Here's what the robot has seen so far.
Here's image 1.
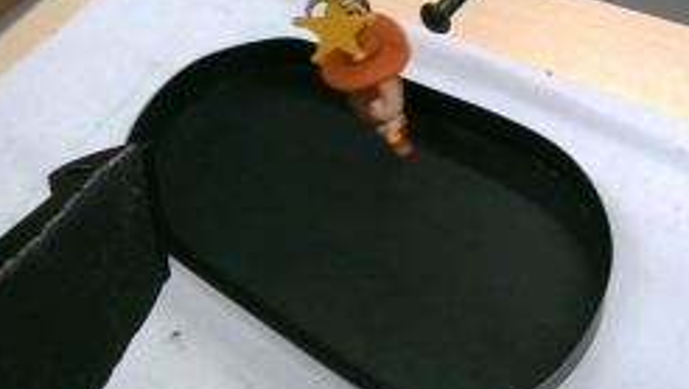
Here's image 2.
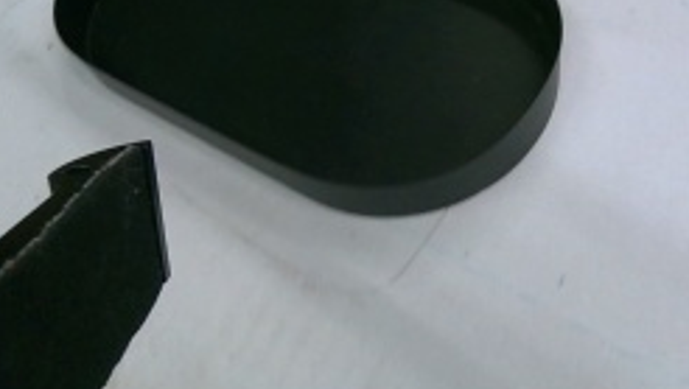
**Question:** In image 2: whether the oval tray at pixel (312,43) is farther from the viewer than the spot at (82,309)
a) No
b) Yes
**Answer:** b)

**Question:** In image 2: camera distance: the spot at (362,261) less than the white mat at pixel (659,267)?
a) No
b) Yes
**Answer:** a)

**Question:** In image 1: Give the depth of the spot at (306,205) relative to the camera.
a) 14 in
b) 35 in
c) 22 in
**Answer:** a)

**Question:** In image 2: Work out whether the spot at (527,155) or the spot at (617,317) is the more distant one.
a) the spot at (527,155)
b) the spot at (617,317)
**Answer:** a)

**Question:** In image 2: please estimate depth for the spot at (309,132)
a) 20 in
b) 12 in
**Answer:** b)

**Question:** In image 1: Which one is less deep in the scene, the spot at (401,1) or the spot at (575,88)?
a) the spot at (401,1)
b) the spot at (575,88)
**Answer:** b)

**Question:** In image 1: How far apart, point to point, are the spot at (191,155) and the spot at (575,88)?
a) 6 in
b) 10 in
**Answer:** b)

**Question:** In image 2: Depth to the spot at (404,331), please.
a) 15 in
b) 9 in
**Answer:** b)

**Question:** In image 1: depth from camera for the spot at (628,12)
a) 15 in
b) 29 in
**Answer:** a)

